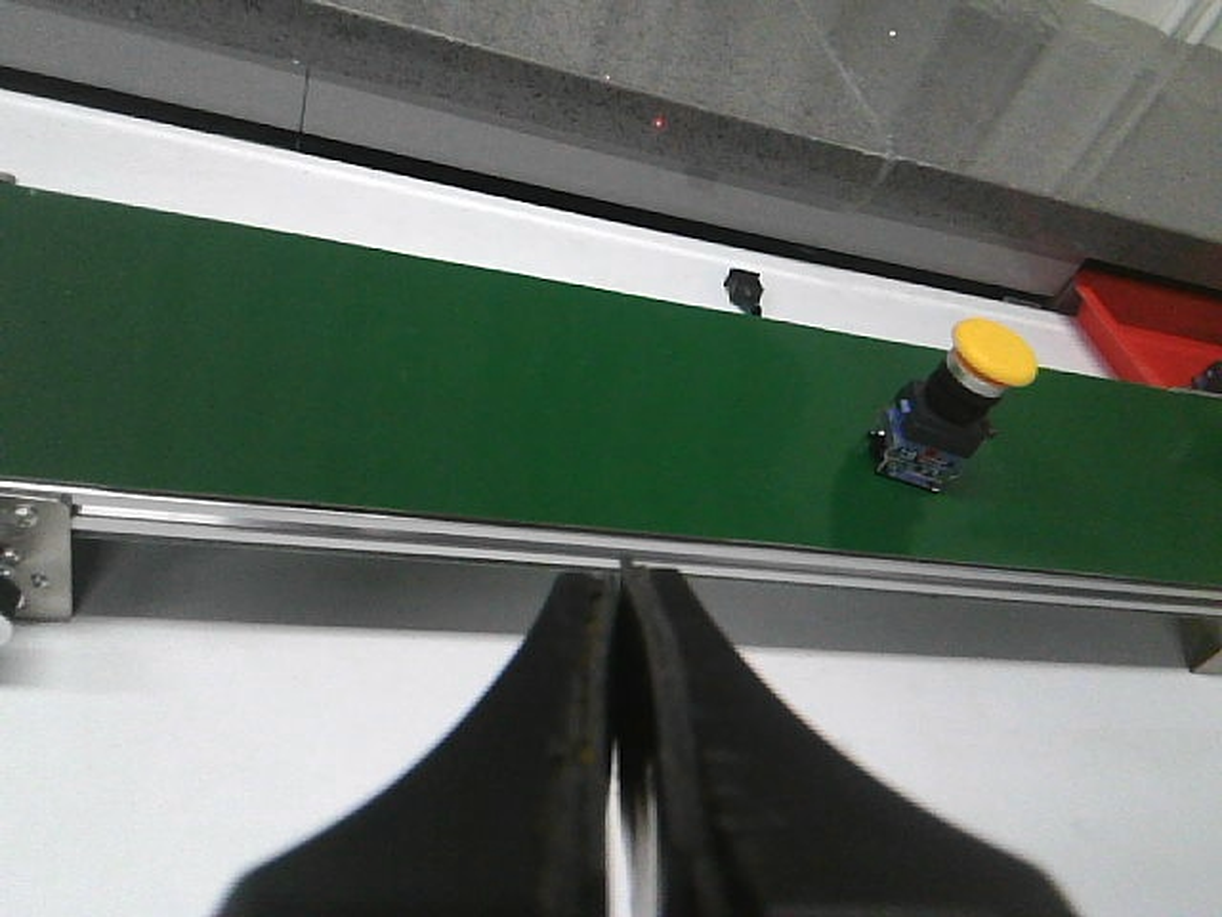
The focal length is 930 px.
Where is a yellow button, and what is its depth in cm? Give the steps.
Pixel: (990, 348)
Edges: (954, 332), (1036, 373)
Size in the image = sqrt((1036 - 954)**2 + (373 - 332)**2) = 92 px
Physical size ~ 3.7 cm
Depth = focal length * physical size / size in the image = 930 * 3.7 / 92 = 37.4 cm
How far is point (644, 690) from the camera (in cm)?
9.6
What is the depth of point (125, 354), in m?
0.336
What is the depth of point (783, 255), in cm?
69.0
